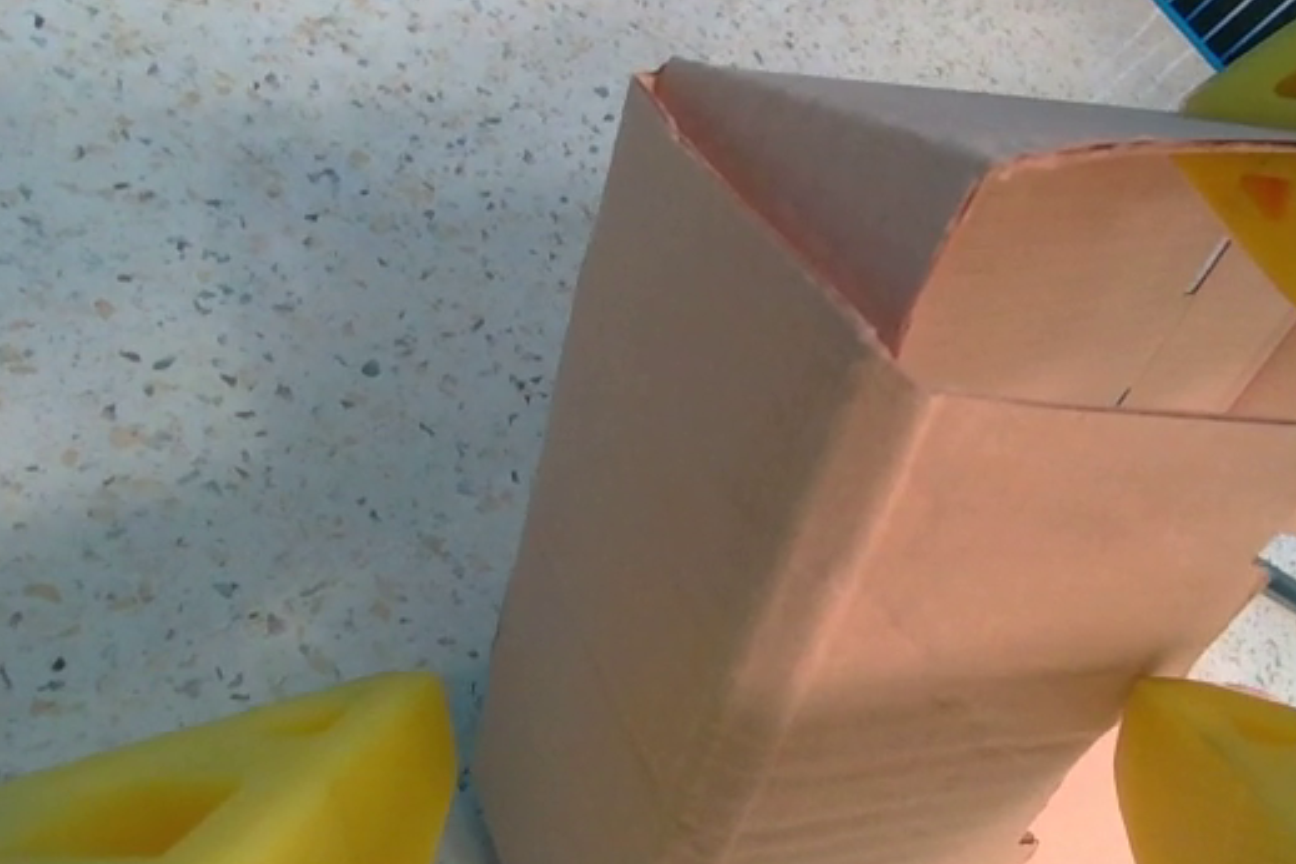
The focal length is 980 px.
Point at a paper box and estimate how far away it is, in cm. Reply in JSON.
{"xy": [900, 483], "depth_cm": 6.6}
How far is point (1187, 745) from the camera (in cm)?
7.8
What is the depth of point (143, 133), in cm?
17.2
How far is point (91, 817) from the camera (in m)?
0.07
